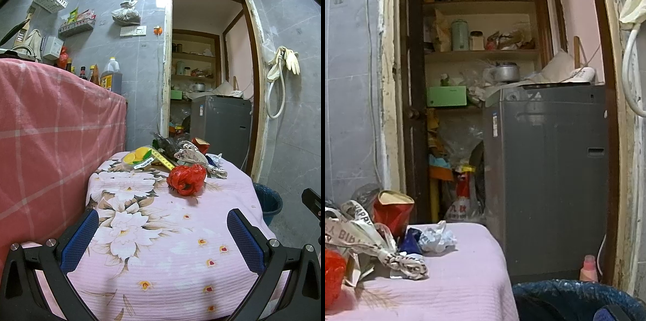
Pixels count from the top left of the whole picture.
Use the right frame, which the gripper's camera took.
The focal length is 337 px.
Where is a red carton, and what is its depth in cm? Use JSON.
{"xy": [393, 212], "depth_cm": 43.8}
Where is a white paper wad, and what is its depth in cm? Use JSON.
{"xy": [438, 239], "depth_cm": 45.0}
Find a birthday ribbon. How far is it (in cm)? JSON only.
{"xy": [364, 238], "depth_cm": 37.7}
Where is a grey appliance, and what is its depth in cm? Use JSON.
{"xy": [547, 172], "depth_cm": 126.9}
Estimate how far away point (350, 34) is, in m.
0.854
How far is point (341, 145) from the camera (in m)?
0.914
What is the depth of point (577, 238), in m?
1.312
